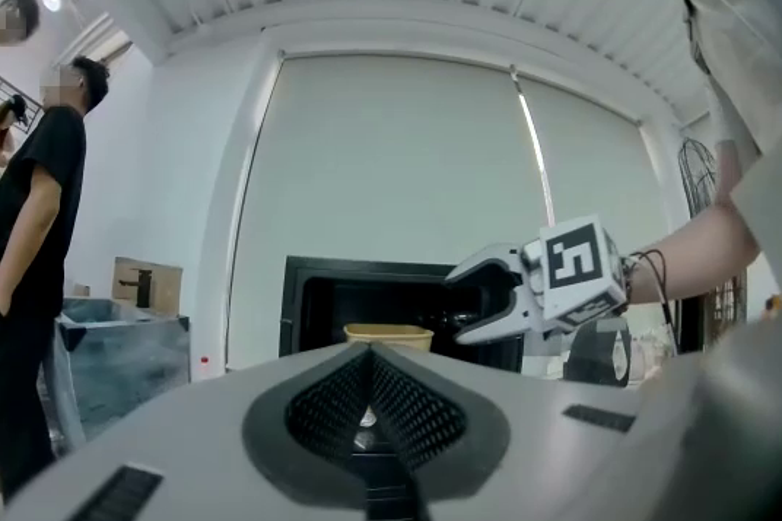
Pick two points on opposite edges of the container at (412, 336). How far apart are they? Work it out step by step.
Real span ≈ 16.4 cm
Opposite edges: (344, 329), (431, 339)
Span in the image = √((431 - 344)² + (339 - 329)²) = 88 px
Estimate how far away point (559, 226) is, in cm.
17.6
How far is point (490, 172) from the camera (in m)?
1.106
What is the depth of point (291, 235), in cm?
105.2
